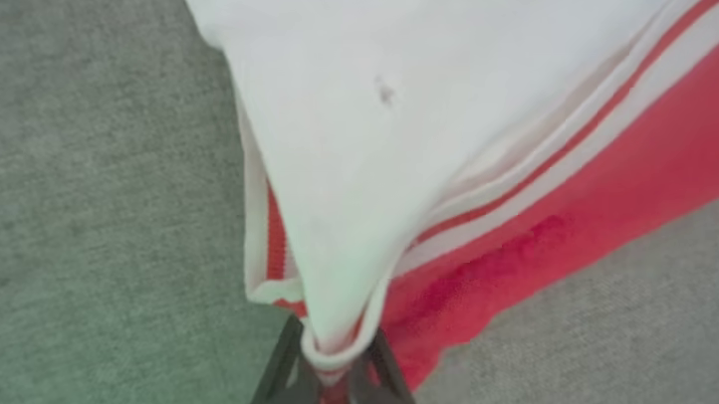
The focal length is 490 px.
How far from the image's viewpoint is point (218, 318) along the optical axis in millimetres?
112

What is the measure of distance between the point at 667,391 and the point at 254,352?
116 mm

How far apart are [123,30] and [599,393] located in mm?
148

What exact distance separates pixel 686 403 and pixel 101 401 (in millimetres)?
158

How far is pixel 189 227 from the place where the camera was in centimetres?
10.9

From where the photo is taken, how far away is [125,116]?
10.4cm

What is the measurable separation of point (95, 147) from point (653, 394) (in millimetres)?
158

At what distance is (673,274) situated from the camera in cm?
13.3

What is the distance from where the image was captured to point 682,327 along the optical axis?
5.31 inches

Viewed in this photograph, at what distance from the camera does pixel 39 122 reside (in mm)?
100

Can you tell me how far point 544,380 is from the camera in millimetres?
129

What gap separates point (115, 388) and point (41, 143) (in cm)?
5.7

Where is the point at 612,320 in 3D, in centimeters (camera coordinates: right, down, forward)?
(6.8, 3.2, 13.1)

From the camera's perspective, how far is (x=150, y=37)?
0.103 meters

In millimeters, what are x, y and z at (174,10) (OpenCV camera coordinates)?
(-38, -40, 103)

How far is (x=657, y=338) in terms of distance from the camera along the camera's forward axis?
0.134m

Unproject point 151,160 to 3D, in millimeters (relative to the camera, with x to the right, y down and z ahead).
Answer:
(-46, -9, 107)
